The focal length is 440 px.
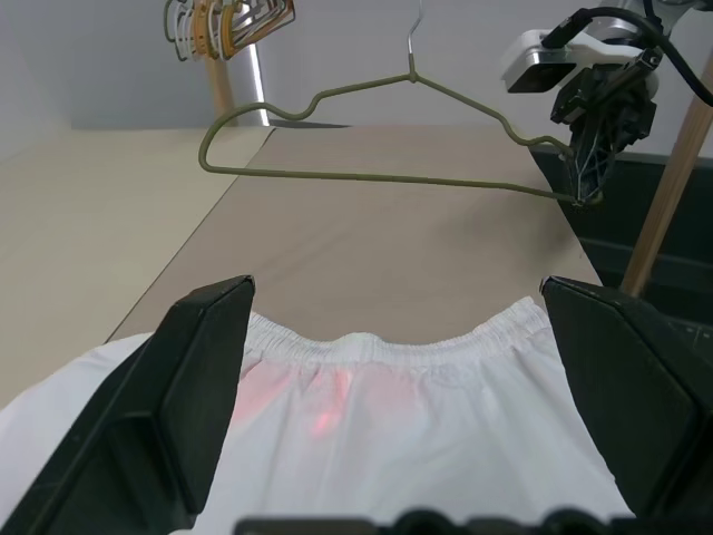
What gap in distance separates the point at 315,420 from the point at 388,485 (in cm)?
5.4

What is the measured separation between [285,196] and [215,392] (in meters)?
0.455

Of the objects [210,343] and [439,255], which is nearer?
[210,343]

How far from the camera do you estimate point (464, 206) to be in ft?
1.551

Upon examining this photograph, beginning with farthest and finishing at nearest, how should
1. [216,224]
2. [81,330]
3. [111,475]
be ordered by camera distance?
[216,224]
[81,330]
[111,475]

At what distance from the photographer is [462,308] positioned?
0.339 meters

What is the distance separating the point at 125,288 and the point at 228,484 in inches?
9.35

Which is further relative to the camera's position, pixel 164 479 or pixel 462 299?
pixel 462 299

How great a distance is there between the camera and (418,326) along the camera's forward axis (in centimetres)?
32.5

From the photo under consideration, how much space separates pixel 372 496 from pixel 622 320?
0.554 feet

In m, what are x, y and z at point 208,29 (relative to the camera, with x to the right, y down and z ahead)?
(-0.190, -0.311, 0.565)

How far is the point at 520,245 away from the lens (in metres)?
0.405

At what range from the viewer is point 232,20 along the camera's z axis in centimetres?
59.3

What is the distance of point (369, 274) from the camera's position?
0.380 metres

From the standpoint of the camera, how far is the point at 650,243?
0.735m

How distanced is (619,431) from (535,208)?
1.380 feet

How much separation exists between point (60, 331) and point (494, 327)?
325mm

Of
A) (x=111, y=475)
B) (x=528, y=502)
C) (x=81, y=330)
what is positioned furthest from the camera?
(x=81, y=330)

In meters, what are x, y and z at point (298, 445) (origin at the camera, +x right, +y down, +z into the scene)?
(-0.030, 0.093, 0.230)

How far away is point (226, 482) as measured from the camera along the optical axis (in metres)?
0.212

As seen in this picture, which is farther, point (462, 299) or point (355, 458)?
point (462, 299)

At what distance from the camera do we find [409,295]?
0.354 meters

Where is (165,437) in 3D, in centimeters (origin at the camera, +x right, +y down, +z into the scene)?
(-2.7, 2.4, 6.1)
